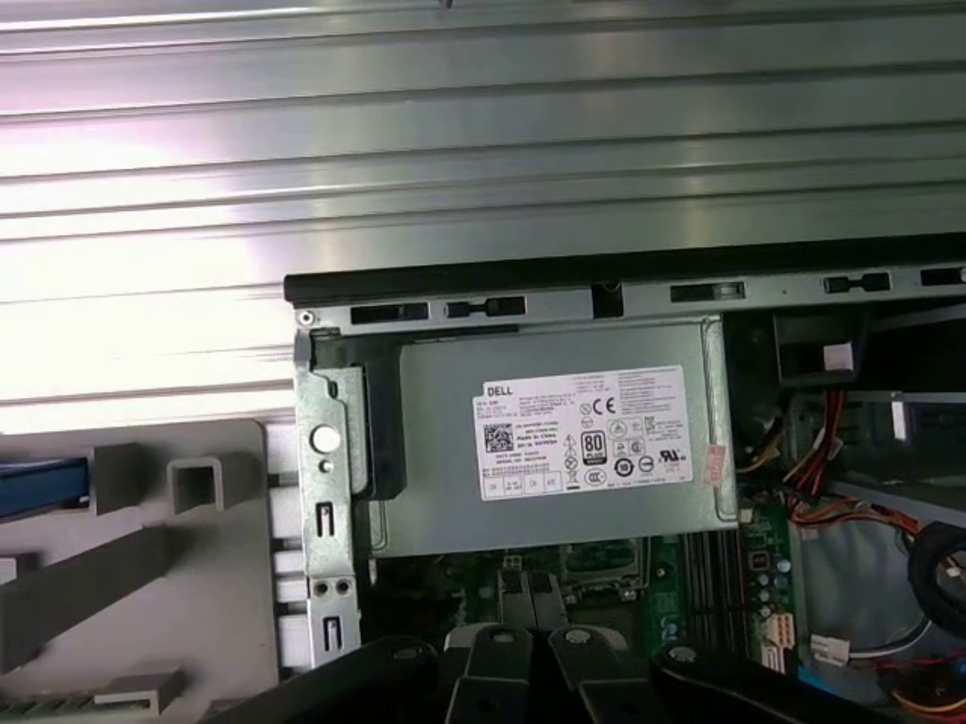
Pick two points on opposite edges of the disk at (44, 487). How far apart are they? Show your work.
Actual size: about 2.4 cm
Edge pixels: (42, 462), (46, 510)
Apparent size = sqrt((46 - 42)^2 + (510 - 462)^2) = 48 px
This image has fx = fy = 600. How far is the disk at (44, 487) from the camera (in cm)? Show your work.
Distance = focal length * actual size / apparent size = 600 * 2.4 / 48 = 30.0 cm
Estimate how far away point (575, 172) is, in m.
0.38
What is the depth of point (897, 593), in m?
0.37
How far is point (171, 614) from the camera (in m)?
0.36
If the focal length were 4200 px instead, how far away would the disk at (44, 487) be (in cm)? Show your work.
Distance = focal length * actual size / apparent size = 4200 * 2.4 / 48 = 210.0 cm
